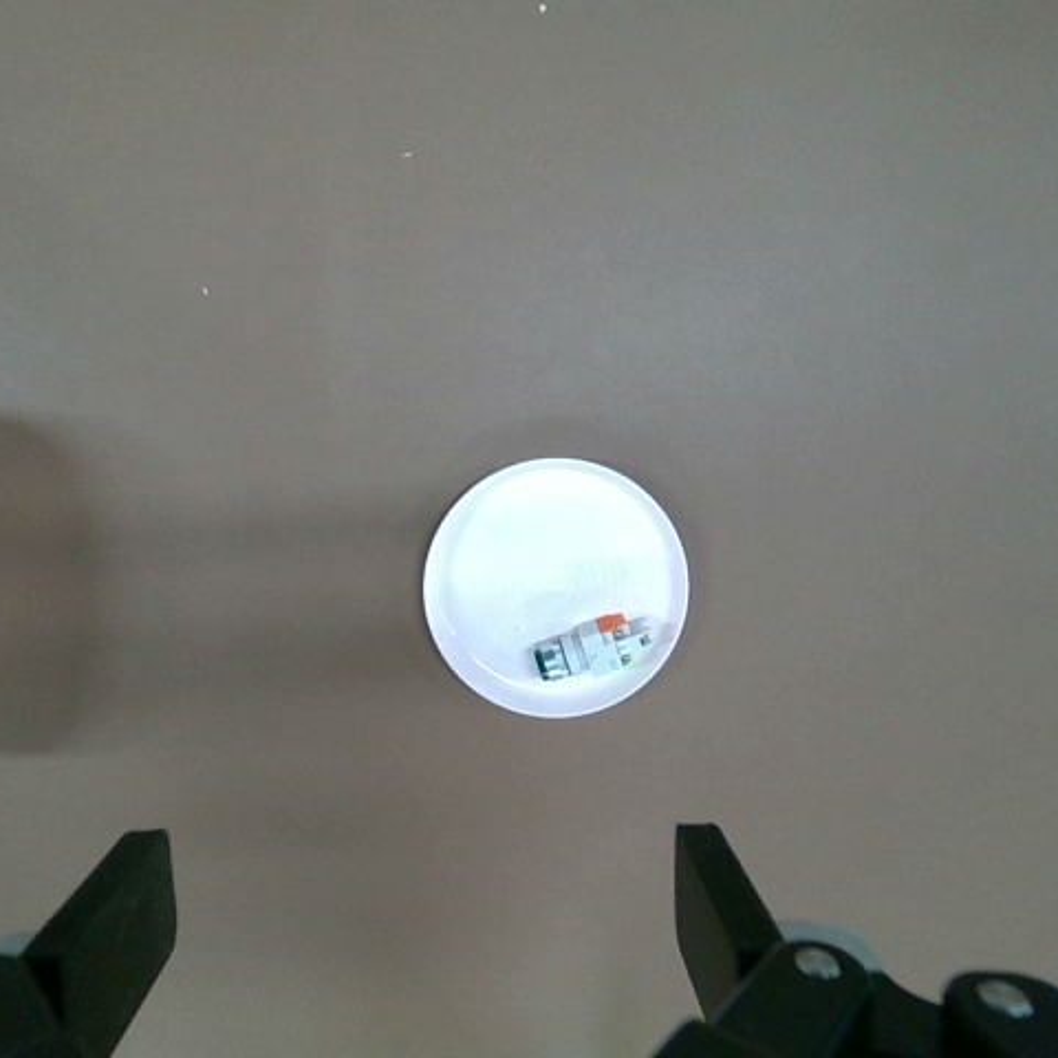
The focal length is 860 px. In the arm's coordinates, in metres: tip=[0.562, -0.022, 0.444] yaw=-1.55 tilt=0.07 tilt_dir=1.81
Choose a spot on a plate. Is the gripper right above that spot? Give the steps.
Plate: at (552, 545)
Going straight down, the gripper lands at: (499, 534)
Error right in the picture ≈ 0.037 m
Error up in the picture ≈ -0.008 m
Picture right, in the arm's axes = (cos(yaw), sin(yaw)) = (cos(-1.55), sin(-1.55)) = (0.021, -1.000)
Picture up, in the arm's axes = (-sin(yaw), cos(yaw)) = (1.000, 0.021)
Move = error right * picture right + error up * picture up = 0.037 * (0.021, -1.000) + (-0.008) * (1.000, 0.021) = (-0.007, -0.037) m
Goal = tip + move = (0.562, -0.022) + (-0.007, -0.037) = (0.555, -0.059) m
Distance to move = sqrt((-0.007)^2 + (-0.037)^2) = 0.038 m
Lined up (within 0.02 m)? 0.038 >= 0.02, so no
